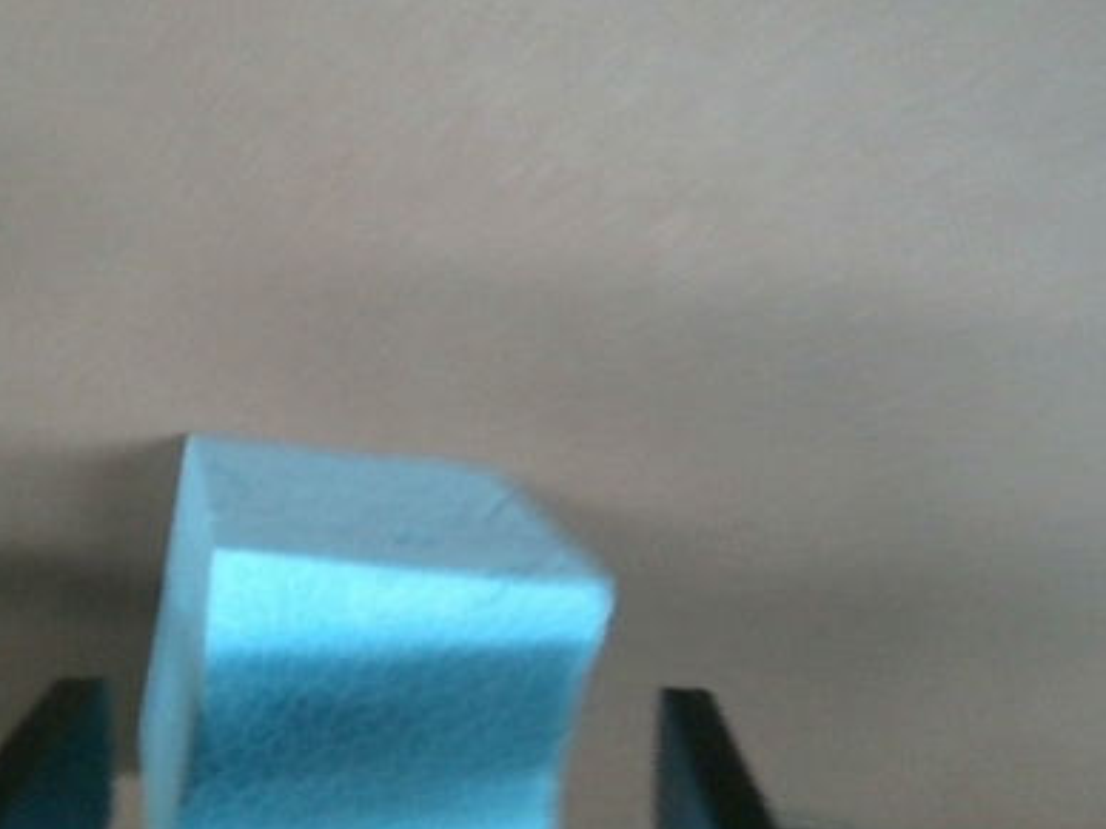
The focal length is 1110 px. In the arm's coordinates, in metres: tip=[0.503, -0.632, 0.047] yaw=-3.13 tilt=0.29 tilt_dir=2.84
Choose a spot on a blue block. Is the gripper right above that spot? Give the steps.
Blue block: pixel (363, 725)
Spot straight below the gripper: (384, 768)
Gap right in the image ≈ -0.005 m
Gap up in the image ≈ 0.015 m
Image right, in the arm's axes = (cos(yaw), sin(yaw)) = (cos(-3.13), sin(-3.13)) = (-1.000, -0.012)
Image up, in the arm's axes = (-sin(yaw), cos(yaw)) = (0.012, -1.000)
Move = gap right * image right + gap up * image up = -0.005 * (-1.000, -0.012) + 0.015 * (0.012, -1.000) = (0.005, -0.015) m
Goal = tip + move = (0.503, -0.632) + (0.005, -0.015) = (0.508, -0.647) m
Distance to move = sqrt(0.005^2 + (-0.015)^2) = 0.016 m
Lined up (within 0.02 m)? 0.016 < 0.02, so yes
